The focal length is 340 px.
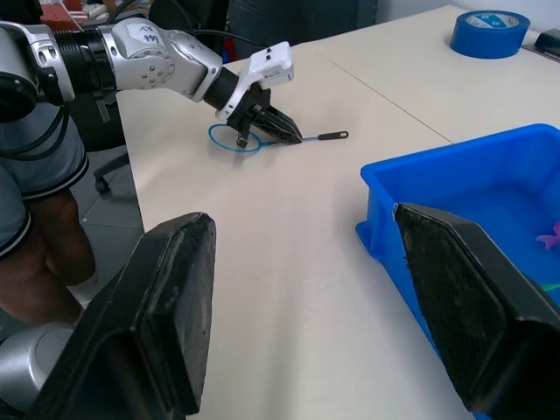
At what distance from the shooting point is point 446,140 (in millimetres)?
459

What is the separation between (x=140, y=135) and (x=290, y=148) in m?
0.248

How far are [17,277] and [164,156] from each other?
1.679 ft

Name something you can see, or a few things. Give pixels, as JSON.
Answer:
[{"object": "net", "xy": [234, 137]}]

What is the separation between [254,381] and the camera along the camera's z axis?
0.265 metres

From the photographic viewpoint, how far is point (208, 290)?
0.081 meters

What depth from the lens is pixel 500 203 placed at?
1.124 ft

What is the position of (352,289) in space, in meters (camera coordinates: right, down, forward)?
(0.066, 0.075, 0.313)

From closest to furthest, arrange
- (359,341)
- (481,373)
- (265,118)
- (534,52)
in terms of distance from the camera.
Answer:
(481,373) → (359,341) → (265,118) → (534,52)

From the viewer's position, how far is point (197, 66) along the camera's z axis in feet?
1.227

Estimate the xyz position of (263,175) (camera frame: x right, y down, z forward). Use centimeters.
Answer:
(-2.1, -4.1, 44.3)

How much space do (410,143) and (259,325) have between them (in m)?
0.317

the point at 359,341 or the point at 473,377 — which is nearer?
the point at 473,377

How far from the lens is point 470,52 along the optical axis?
63.0 cm

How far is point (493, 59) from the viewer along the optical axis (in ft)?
2.043

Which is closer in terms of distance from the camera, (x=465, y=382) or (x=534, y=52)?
(x=465, y=382)

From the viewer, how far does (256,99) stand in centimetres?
41.0

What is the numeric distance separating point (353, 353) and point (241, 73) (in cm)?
32.1
